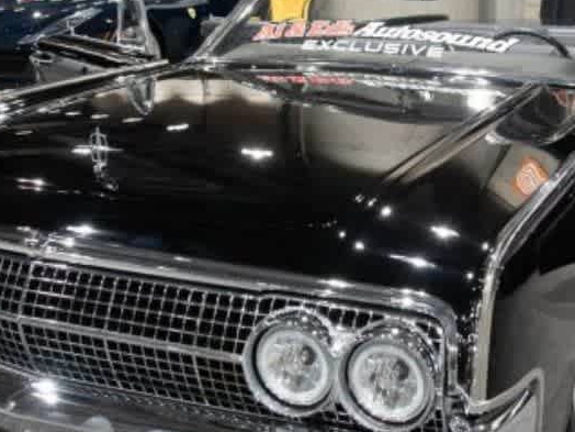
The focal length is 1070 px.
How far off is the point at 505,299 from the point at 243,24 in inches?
78.3

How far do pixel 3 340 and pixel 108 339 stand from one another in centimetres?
26

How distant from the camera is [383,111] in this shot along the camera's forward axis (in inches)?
98.7

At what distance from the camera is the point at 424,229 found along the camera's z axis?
1.73 m

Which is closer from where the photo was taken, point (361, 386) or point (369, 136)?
point (361, 386)

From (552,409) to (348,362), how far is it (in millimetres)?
465

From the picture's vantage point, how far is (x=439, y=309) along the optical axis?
5.30 ft

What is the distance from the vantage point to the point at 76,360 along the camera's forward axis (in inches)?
75.6

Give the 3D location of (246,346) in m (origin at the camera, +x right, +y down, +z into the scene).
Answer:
(-0.07, 0.21, 1.73)

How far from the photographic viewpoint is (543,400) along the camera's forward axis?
1817mm

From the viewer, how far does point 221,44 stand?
340 cm

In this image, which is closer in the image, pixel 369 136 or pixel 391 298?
pixel 391 298

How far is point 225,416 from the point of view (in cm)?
180

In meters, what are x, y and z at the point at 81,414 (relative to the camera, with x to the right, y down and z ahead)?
(-0.36, 0.35, 1.87)

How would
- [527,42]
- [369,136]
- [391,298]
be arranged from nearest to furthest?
[391,298], [369,136], [527,42]

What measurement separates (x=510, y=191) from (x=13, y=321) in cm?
93

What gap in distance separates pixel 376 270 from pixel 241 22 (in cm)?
195

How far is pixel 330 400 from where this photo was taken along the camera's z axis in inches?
67.8

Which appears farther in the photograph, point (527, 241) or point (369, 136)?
point (369, 136)

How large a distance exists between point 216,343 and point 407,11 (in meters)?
1.94

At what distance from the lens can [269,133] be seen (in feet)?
7.53

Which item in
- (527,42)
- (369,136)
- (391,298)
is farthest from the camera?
(527,42)

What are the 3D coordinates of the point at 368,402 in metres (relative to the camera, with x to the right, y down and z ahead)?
(0.13, 0.29, 1.69)
